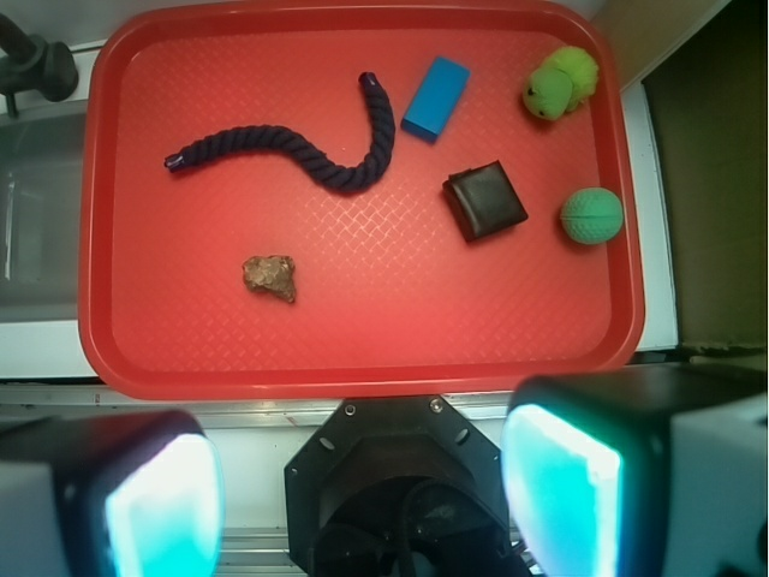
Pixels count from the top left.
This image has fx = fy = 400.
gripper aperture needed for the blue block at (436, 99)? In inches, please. It measures about 1 in.
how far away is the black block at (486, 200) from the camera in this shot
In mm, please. Looks like 269 mm.
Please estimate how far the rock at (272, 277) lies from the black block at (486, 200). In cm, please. I get 15 cm.
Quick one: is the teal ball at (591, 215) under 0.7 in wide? no
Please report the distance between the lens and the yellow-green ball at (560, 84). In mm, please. Maybe 268 mm.
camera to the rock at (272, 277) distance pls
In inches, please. Roughly 11 in from the viewpoint.
